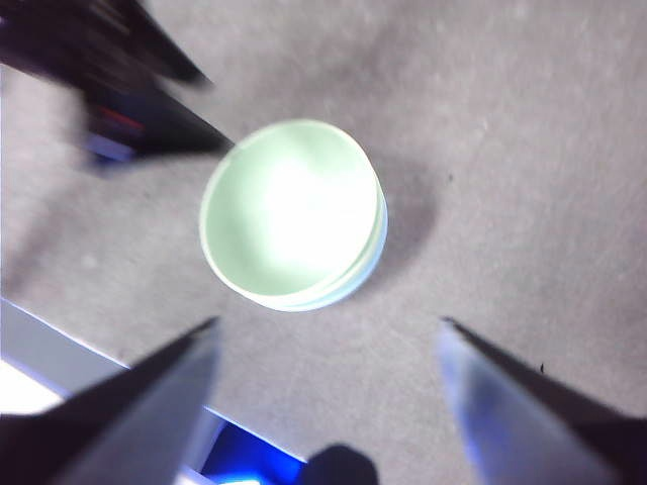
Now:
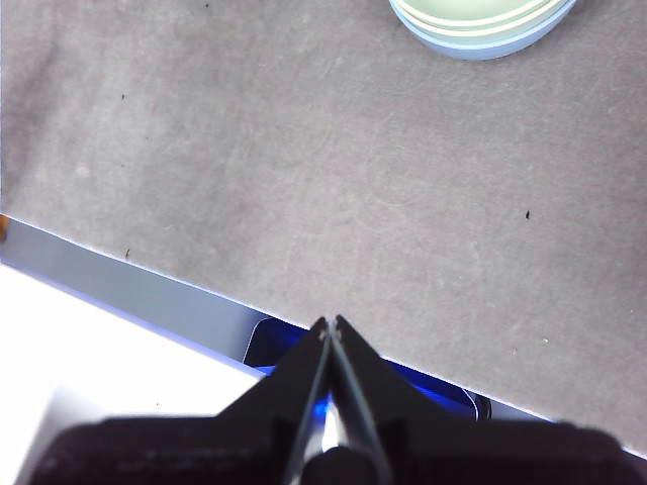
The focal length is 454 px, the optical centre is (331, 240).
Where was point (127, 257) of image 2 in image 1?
[121, 357]
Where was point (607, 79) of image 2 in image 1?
[616, 244]
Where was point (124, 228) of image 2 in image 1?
[123, 326]
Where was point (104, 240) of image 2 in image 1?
[98, 337]
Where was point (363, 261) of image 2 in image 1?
[372, 393]
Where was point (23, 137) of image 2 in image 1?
[33, 219]
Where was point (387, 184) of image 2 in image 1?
[402, 315]
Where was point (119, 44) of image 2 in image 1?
hidden
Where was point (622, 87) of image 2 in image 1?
[630, 254]
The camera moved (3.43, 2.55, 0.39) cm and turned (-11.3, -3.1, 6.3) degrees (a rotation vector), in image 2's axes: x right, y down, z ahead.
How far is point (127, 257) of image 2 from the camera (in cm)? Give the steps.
Same point in image 1: (121, 357)
Lens distortion: small
Without the rotation = (121, 357) rotated by (11.3, 3.1, -6.3) degrees = (165, 283)
Parallax in x = 165 - 127 = 38 px
Pixels from centre = 165 - 331 = -166 px
Depth = (focal length · move right - pixels from centre · move ahead) / parallax = (454 · 3.43 - (-166) · 0.39) / 38 = (1557.22 - (-64.74)) / 38 = 1621.96 / 38 = 42.7 cm
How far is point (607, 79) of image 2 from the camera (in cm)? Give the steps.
Same point in image 1: (616, 244)
Lens distortion: small
Without the rotation = (616, 244) rotated by (11.3, 3.1, -6.3) degrees = (653, 117)
Parallax in x = 653 - 607 = 46 px
Pixels from centre = 653 - 331 = 322 px
Depth = (focal length · move right - pixels from centre · move ahead) / parallax = (454 · 3.43 - 322 · 0.39) / 46 = (1557.22 - 125.58) / 46 = 1431.64 / 46 = 31.1 cm
